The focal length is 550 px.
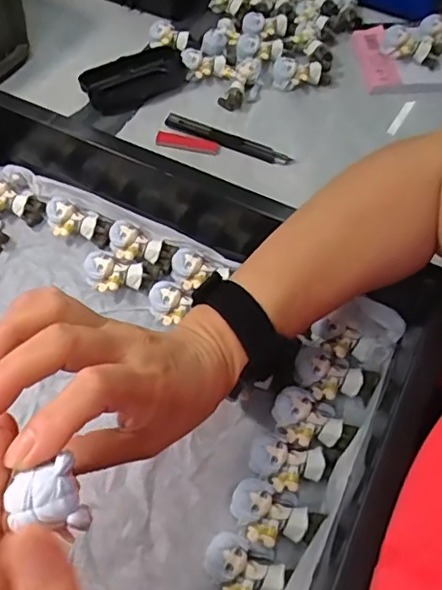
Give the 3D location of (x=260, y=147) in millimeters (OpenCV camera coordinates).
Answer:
(39, -146, 539)

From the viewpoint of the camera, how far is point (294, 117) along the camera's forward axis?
560 millimetres

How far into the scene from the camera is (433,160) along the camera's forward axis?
1.081 ft

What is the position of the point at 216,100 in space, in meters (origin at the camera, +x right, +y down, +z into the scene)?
(-0.005, -0.204, 0.568)

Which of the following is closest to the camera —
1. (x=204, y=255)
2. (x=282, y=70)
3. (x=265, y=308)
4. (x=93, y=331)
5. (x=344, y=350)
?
(x=93, y=331)

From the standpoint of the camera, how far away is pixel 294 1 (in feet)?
1.965

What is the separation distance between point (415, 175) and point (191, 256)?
0.637 ft

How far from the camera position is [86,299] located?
1.536 ft

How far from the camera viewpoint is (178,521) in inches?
14.96

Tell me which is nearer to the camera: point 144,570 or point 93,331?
point 93,331

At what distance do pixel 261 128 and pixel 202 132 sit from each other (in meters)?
0.061

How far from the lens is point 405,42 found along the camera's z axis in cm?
53.6

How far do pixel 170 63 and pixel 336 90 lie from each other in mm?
179

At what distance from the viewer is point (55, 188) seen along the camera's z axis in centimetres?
50.7

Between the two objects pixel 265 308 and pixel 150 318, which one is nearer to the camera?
pixel 265 308

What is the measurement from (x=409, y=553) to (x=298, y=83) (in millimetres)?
450

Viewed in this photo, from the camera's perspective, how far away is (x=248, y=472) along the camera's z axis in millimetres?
400

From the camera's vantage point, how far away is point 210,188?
1.394 feet

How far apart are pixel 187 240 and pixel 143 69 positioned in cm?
22.5

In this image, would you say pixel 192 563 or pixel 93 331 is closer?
pixel 93 331

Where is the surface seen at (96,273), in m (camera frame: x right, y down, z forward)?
(-0.105, -0.018, 0.456)

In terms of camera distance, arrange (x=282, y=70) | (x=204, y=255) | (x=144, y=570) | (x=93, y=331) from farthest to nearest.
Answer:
1. (x=282, y=70)
2. (x=204, y=255)
3. (x=144, y=570)
4. (x=93, y=331)

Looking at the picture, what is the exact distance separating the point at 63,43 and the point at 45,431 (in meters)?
0.539
